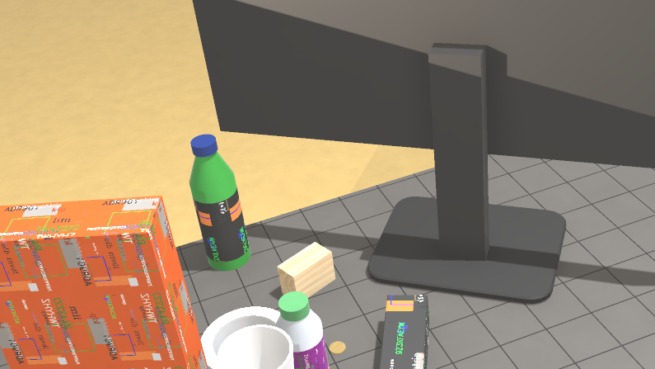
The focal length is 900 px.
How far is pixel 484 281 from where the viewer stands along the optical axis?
40.87 inches

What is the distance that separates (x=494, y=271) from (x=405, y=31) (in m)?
0.30

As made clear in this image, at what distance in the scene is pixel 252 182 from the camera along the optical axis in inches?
115.99

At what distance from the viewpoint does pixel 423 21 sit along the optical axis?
3.099ft

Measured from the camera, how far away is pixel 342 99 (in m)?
1.04

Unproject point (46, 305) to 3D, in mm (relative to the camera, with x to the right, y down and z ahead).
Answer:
(-251, 108, 801)

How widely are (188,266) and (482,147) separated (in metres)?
0.41

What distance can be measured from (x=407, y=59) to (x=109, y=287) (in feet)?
1.33

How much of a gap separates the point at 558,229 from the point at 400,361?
12.15 inches

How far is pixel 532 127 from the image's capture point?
3.193ft

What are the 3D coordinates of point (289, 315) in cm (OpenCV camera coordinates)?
(-3.7, 12.9, 88.4)

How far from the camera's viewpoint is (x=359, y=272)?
109.3 cm

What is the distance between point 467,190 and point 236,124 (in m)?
0.30

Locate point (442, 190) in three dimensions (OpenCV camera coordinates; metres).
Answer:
(0.132, 0.007, 1.028)

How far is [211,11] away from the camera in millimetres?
1026

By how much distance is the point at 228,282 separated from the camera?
3.625 ft

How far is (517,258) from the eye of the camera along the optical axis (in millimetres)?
1063

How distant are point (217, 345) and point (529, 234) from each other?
0.40 meters
